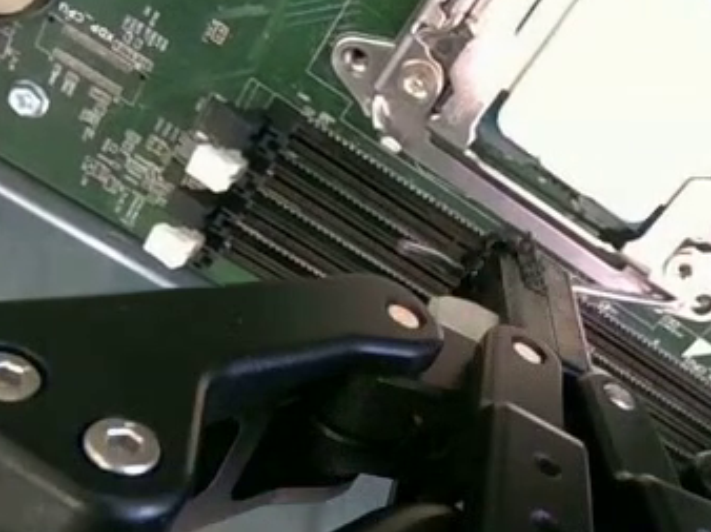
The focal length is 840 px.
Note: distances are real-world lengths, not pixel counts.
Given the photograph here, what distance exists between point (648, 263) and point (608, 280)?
12 mm

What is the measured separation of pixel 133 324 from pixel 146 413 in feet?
0.047

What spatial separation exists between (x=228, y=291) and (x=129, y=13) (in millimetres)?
94

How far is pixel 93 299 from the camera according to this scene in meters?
0.094

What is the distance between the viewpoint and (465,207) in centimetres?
18.3

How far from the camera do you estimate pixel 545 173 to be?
0.570 ft

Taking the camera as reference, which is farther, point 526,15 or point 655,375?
point 655,375

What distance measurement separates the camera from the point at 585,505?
3.44 inches

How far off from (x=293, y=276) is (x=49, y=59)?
6.7 centimetres

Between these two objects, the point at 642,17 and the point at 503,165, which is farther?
the point at 503,165

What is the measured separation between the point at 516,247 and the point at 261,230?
5.9 centimetres

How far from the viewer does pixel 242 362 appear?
3.70 inches

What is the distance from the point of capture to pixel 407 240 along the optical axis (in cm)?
18.7

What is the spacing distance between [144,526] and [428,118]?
11.6cm

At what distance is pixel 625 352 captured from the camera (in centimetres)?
19.1

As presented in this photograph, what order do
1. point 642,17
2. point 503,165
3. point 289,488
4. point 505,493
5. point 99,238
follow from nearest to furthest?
point 505,493
point 289,488
point 642,17
point 503,165
point 99,238

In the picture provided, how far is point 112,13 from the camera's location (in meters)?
0.178

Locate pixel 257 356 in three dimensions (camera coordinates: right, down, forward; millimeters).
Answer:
(-11, 10, 96)

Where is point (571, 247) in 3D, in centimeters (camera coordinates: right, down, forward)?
(4.8, -0.4, 18.4)

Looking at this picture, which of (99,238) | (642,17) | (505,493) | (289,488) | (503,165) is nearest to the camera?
(505,493)

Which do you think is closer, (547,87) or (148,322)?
(148,322)

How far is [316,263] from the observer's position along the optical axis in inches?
7.68

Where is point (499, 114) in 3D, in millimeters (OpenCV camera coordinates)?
(29, -30, 169)
